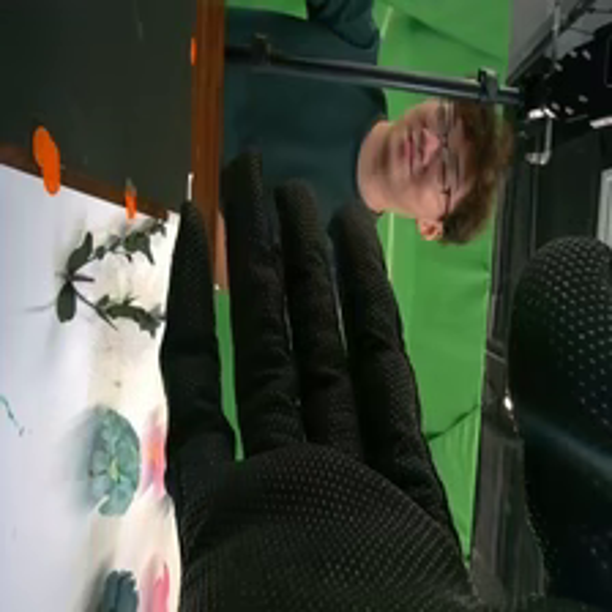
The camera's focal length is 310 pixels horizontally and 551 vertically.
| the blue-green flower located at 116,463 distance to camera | 22.3 cm. |
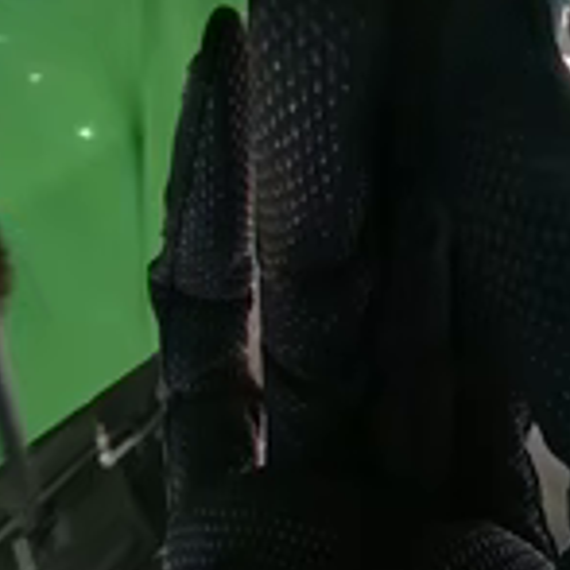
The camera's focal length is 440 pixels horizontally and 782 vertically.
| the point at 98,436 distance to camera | 240.6 cm. |
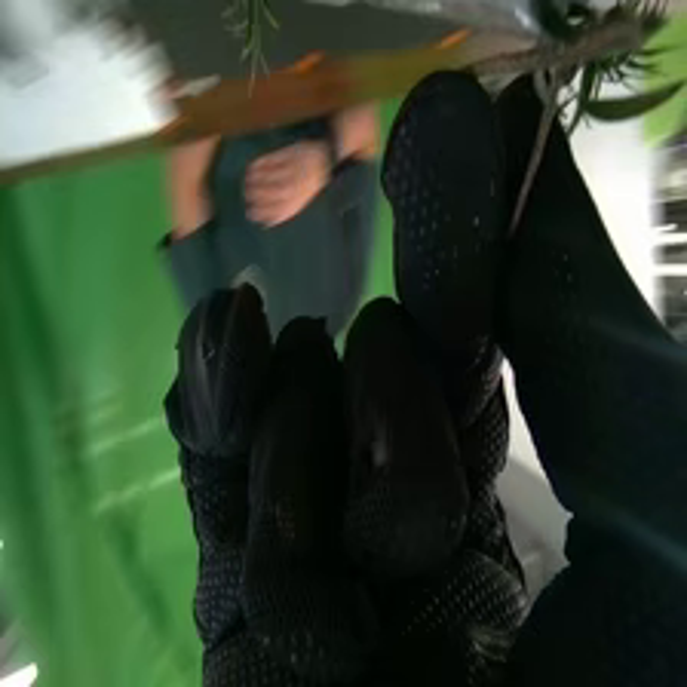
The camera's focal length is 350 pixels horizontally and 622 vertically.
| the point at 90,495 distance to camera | 122.2 cm. |
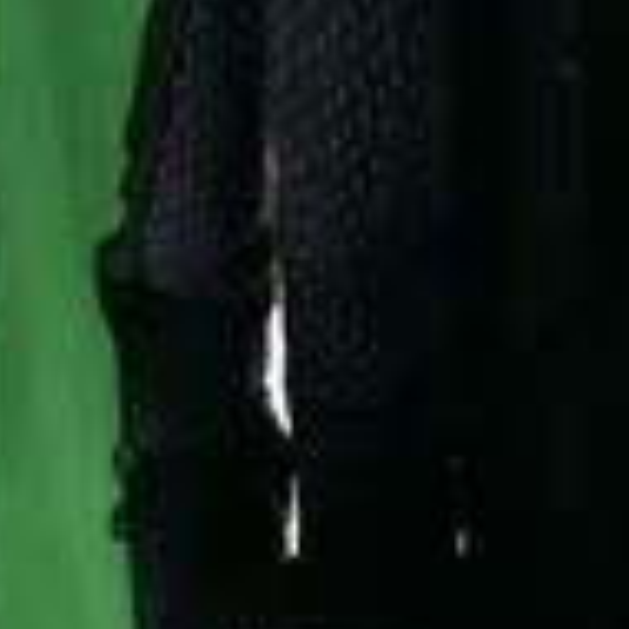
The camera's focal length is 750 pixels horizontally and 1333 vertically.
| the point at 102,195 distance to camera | 146.0 cm. |
